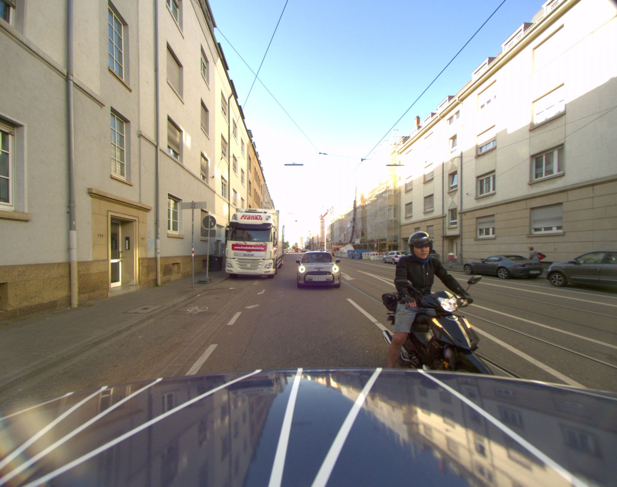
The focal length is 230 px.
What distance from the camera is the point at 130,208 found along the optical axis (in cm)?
735

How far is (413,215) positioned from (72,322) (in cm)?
3021

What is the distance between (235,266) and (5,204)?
756cm

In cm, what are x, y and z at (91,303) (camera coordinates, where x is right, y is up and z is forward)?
(-572, -158, 590)

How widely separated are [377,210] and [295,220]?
1229cm

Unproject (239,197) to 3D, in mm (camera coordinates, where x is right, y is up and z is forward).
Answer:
(-7217, 4681, 24016)

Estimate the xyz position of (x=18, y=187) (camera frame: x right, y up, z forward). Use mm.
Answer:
(-5636, 1079, 4371)

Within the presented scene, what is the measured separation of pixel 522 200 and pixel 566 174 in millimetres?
2425

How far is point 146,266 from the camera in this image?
8273mm

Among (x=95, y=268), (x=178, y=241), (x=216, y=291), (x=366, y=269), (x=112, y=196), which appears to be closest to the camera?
(x=95, y=268)

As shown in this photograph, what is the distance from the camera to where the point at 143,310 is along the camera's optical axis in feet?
19.1

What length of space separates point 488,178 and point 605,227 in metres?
8.11

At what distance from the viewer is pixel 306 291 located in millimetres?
9040

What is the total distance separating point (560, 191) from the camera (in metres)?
13.3

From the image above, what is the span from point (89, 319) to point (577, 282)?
1567cm

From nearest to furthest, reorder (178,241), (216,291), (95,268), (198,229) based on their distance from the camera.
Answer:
1. (95,268)
2. (216,291)
3. (178,241)
4. (198,229)

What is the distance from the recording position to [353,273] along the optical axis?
15474 mm

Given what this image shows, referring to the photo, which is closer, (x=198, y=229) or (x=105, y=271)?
(x=105, y=271)

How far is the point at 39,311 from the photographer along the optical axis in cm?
463

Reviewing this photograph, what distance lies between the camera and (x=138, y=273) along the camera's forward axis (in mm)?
7841

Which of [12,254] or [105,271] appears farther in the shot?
[105,271]

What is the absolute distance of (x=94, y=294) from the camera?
599cm

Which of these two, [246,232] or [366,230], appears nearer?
[246,232]
